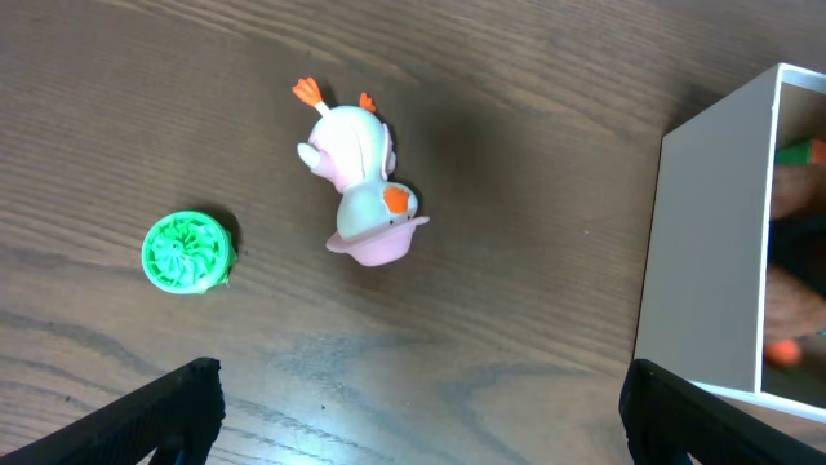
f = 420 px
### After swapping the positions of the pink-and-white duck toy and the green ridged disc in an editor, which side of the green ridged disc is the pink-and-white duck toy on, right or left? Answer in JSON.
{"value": "left"}

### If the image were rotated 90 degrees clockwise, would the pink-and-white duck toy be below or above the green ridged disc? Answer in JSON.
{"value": "below"}

